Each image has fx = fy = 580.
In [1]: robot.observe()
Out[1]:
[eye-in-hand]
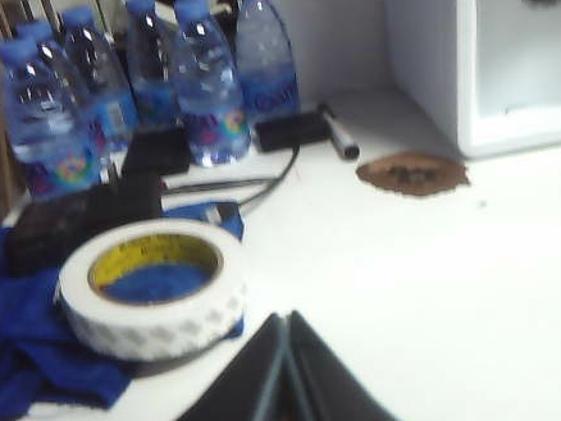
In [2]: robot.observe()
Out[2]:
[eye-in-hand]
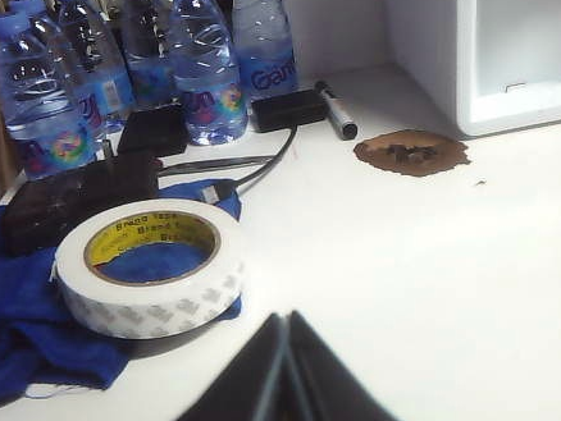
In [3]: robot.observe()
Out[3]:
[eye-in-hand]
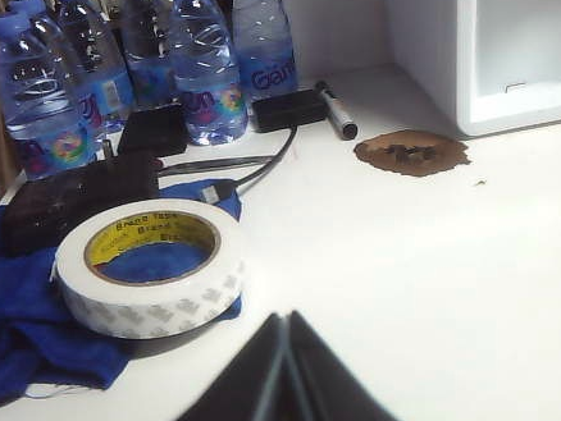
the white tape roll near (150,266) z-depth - 0.39 metres
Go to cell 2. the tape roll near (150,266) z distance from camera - 0.39 metres
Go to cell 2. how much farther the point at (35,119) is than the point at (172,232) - 0.12 metres
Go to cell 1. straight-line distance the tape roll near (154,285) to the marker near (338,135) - 0.29 metres
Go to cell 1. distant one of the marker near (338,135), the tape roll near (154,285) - the marker
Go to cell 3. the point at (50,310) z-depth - 0.37 metres
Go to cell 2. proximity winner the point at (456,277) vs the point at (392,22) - the point at (456,277)
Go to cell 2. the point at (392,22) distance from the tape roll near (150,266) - 0.47 metres
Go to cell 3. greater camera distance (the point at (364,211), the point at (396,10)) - the point at (396,10)
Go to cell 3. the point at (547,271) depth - 0.36 metres
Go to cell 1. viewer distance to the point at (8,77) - 0.52 metres
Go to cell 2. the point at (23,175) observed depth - 0.58 metres
